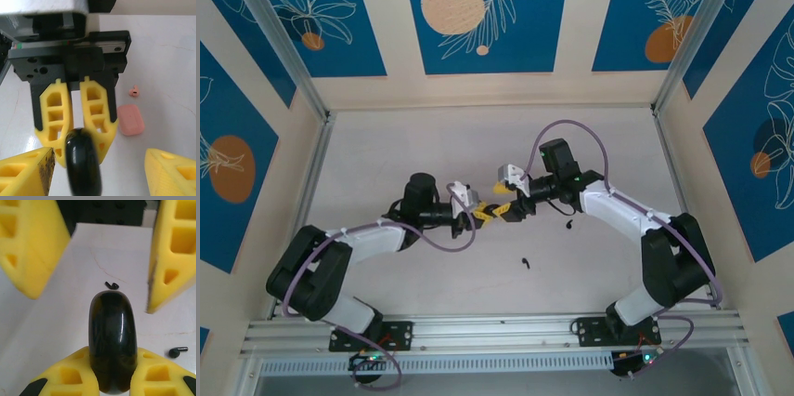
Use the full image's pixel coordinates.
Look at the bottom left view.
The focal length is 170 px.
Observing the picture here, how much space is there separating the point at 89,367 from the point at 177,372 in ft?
0.113

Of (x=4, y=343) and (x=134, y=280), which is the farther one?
(x=134, y=280)

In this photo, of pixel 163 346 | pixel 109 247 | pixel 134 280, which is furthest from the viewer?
pixel 109 247

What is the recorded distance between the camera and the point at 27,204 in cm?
7.3

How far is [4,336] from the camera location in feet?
0.912

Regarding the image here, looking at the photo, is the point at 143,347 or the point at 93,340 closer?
the point at 93,340

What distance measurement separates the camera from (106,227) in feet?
1.908

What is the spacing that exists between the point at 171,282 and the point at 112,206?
7.8 centimetres

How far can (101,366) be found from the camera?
2.49 inches

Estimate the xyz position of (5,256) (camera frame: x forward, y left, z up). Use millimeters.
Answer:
(75, 39, 18)

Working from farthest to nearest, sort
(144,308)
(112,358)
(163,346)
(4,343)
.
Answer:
(144,308)
(4,343)
(163,346)
(112,358)

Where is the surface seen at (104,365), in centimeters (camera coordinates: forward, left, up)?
(6.2, -0.3, -2.5)

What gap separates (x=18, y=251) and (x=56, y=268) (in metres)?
0.347

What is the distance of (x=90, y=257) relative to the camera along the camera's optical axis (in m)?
0.439

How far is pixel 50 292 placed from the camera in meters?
0.350

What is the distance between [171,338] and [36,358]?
20.2 cm

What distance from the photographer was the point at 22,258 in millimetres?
74

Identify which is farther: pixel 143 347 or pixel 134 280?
pixel 134 280

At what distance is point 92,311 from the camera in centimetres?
7.3

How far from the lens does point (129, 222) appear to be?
123 millimetres

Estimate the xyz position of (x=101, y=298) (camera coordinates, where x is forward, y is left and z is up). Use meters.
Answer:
(0.074, -0.002, 0.000)

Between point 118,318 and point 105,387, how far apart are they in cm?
2.8

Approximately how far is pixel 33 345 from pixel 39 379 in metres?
0.216
